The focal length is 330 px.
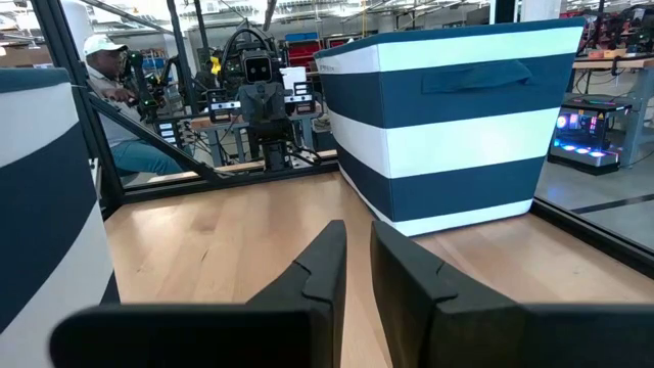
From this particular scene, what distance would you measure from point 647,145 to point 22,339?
4326mm

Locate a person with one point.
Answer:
(102, 71)

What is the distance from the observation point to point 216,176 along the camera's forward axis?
2.504ft

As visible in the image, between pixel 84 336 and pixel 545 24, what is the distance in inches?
18.90

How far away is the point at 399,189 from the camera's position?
42.9cm

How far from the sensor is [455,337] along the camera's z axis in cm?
5.1

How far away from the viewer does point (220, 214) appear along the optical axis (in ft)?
2.036

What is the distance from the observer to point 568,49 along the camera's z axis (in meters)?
0.395

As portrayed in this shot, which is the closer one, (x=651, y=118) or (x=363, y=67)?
(x=363, y=67)

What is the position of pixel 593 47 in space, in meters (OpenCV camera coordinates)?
(2.646, -1.354, 3.250)

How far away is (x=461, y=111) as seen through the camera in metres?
0.396

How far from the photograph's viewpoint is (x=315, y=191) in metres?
0.672

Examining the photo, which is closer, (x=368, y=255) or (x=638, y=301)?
(x=638, y=301)

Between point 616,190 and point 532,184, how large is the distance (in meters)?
2.860

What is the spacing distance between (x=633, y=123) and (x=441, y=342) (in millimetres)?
3902

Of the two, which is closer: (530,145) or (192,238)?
(530,145)

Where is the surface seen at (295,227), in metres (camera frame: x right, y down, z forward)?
(-0.048, 0.069, 0.535)

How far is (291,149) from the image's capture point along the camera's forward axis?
2.614 ft
